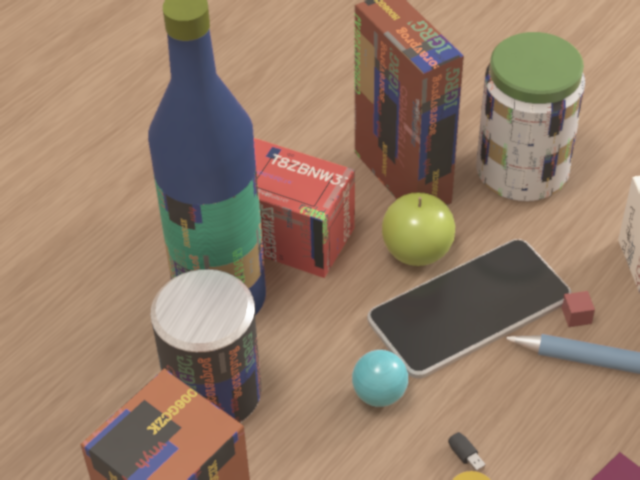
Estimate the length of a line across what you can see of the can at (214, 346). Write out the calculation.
Real size: about 7.2 cm
Opposite edges: (157, 352), (257, 342)
Apparent size = sqrt((257 - 157)^2 + (352 - 342)^2) = 100 px
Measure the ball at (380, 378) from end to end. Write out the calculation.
Real size: about 4.2 cm
Opposite edges: (380, 350), (380, 406)
Apparent size = 406 - 350 = 56 px
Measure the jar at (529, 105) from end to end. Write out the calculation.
Real size: about 14.5 cm
Opposite edges: (514, 199), (542, 32)
Apparent size = sqrt((542 - 514)^2 + (199 - 32)^2) = 169 px
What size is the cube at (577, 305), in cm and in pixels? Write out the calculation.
Real size: about 2.6 cm
Opposite edges: (576, 292), (580, 325)
Apparent size = sqrt((580 - 576)^2 + (325 - 292)^2) = 33 px
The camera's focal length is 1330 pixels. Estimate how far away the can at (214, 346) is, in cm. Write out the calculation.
Distance from the camera = focal length * real size / apparent size = 1330 * 7.2 / 100 = 95.8 cm
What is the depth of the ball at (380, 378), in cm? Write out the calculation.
Distance from the camera = focal length * real size / apparent size = 1330 * 4.2 / 56 = 99.8 cm
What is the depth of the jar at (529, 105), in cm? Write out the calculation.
Distance from the camera = focal length * real size / apparent size = 1330 * 14.5 / 169 = 114.1 cm
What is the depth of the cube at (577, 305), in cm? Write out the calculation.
Distance from the camera = focal length * real size / apparent size = 1330 * 2.6 / 33 = 104.8 cm
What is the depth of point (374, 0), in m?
1.08
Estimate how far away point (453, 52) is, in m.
1.03
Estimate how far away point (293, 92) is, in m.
1.26
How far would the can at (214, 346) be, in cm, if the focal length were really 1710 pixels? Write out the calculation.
Distance from the camera = focal length * real size / apparent size = 1710 * 7.2 / 100 = 123.1 cm
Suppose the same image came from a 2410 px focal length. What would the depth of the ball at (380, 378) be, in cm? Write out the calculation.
Distance from the camera = focal length * real size / apparent size = 2410 * 4.2 / 56 = 180.8 cm
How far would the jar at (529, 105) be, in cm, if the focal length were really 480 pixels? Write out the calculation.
Distance from the camera = focal length * real size / apparent size = 480 * 14.5 / 169 = 41.2 cm
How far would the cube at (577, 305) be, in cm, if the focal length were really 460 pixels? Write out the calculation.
Distance from the camera = focal length * real size / apparent size = 460 * 2.6 / 33 = 36.2 cm
